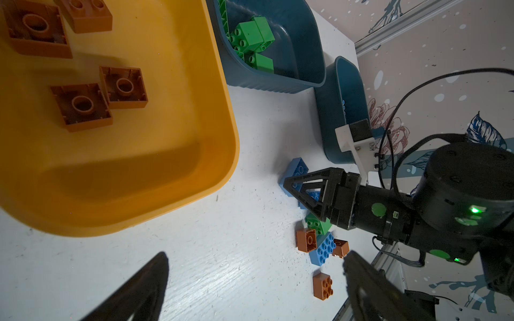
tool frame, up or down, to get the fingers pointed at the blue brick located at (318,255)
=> Down
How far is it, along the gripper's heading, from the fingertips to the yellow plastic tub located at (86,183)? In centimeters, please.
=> Around 7.3 cm
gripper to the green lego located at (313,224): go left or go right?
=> Right
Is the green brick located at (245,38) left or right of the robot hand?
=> Left
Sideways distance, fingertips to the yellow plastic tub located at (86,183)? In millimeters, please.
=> Left 148 mm
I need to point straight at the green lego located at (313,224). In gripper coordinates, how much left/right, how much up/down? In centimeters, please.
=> Right 11.4 cm / down 17.8 cm
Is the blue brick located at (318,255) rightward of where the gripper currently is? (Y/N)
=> Y
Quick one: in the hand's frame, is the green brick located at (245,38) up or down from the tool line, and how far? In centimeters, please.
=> Up 11.4 cm
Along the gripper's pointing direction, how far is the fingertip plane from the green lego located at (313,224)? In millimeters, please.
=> Around 194 mm
